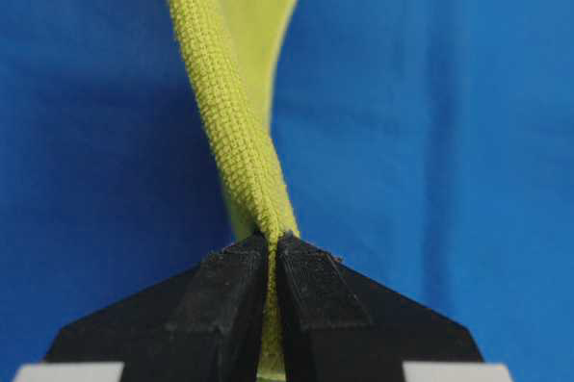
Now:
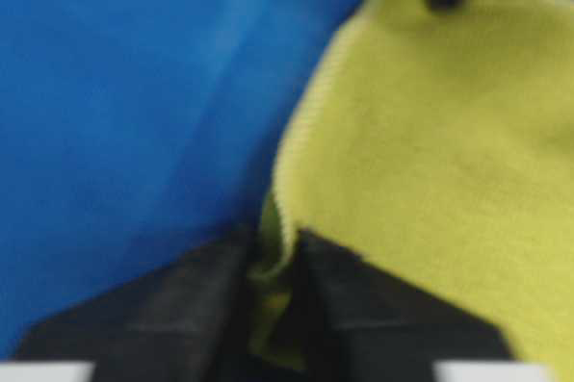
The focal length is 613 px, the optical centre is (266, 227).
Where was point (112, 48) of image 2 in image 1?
out of view
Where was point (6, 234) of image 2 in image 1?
out of view
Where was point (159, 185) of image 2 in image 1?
out of view
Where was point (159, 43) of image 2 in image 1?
out of view
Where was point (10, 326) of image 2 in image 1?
out of view
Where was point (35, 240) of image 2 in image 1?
out of view
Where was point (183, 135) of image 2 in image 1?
out of view
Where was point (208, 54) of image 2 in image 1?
out of view
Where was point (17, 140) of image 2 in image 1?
out of view
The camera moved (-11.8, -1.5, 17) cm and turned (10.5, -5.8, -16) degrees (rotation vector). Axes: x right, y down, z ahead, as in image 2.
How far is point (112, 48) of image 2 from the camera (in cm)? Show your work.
Same point in image 1: out of view, so can't triangulate
Depth by eye ~ 16.7 cm
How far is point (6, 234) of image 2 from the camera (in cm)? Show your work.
Same point in image 1: out of view, so can't triangulate
Depth by eye ~ 14.9 cm
